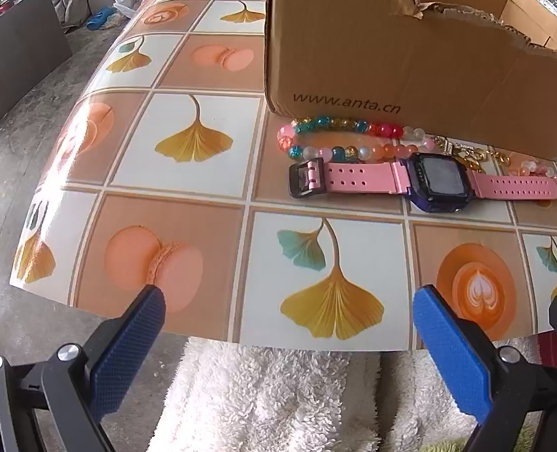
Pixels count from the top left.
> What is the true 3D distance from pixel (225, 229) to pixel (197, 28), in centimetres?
Around 20.8 centimetres.
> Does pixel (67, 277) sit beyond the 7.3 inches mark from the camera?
no
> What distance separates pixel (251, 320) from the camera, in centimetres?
About 13.2 centimetres from the camera.
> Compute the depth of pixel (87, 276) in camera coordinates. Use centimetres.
Roughly 13.4 centimetres.
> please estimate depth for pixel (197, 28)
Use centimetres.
I'd estimate 23.5 centimetres.
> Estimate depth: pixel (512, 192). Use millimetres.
It's roughly 163 millimetres from the lens.
